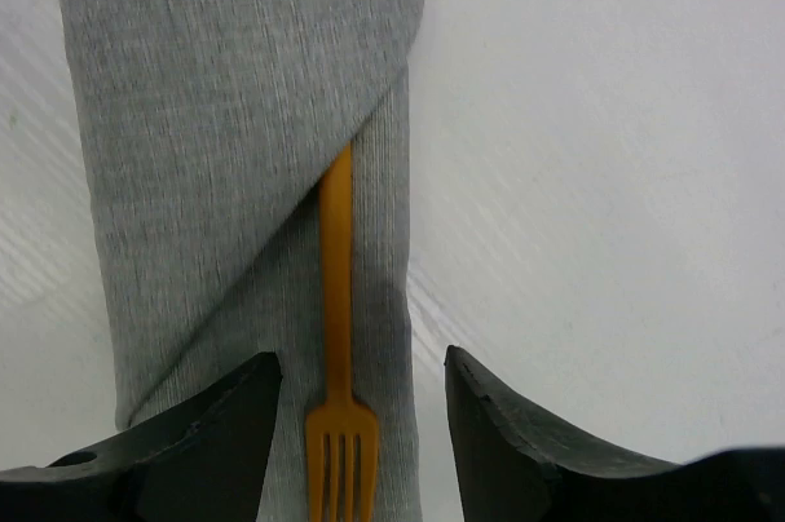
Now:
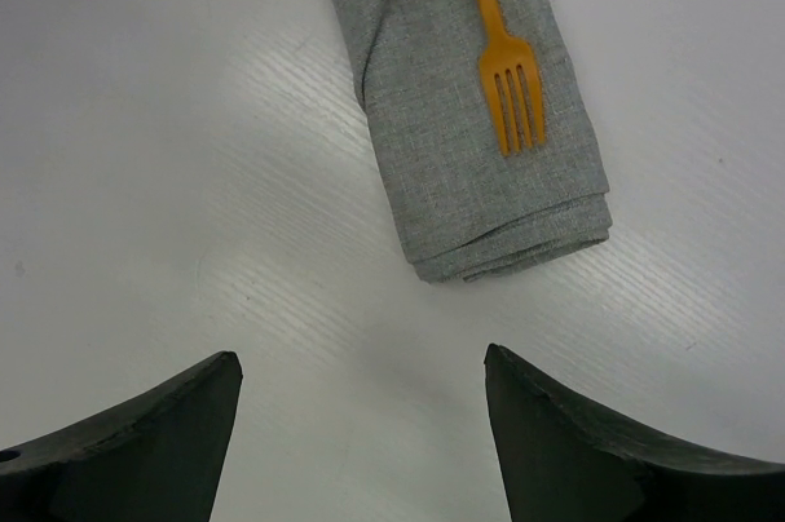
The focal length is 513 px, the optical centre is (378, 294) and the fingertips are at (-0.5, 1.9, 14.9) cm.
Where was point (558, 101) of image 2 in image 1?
[392, 493]
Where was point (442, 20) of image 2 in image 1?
[271, 340]
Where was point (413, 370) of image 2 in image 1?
out of view
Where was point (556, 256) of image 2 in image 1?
out of view
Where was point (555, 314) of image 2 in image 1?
out of view
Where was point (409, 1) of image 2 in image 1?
[228, 320]
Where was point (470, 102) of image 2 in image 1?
[284, 453]
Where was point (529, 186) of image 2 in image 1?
out of view
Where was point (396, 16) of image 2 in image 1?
[204, 345]
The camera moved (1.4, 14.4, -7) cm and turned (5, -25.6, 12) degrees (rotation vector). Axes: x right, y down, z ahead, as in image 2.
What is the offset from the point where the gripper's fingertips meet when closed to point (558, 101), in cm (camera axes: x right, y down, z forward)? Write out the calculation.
Match in image 1: (392, 493)
Lens distortion: small
Without the rotation = (392, 493) rotated by (-5, 25.6, -12) degrees = (704, 545)
Shift in y = 545 - 101 = 444 px
Pixels from centre = 545 - 294 = 251 px
Depth = (focal length · move down - pixels from centre · move ahead) / shift = (513 · 14.4 - 251 · (-7)) / 444 = (7387.2 - (-1757)) / 444 = 9144.2 / 444 = 20.6 cm
Right of the camera = (x - centre x) · depth / focal length = (558 - 378) · 20.6 / 513 = 7.2 cm
Down from the camera = (y - centre y) · depth / focal length = (101 - 294) · 20.6 / 513 = -7.8 cm
Offset = (right, down, depth) - fingertips = (7.2, -7.8, 20.6) - (-0.5, 1.9, 14.9) = (7.7, -9.7, 5.7) cm
Would closing now pinch that exact spot? no
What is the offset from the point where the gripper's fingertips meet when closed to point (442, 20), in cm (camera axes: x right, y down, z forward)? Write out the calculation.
Match in image 1: (271, 340)
Lens distortion: small
Without the rotation = (271, 340) rotated by (-5, 25.6, -12) degrees = (520, 384)
Shift in y = 384 - 20 = 364 px
Pixels from centre = 384 - 294 = 90 px
Depth = (focal length · move down - pixels from centre · move ahead) / shift = (513 · 14.4 - 90 · (-7)) / 364 = (7387.2 - (-630)) / 364 = 8017.2 / 364 = 22.0 cm
Right of the camera ≈ 2.8 cm
Down from the camera ≈ -11.9 cm
Offset = (right, down, depth) - fingertips = (2.8, -11.9, 22.0) - (-0.5, 1.9, 14.9) = (3.3, -13.8, 7.1) cm
Would closing now pinch that exact spot? no
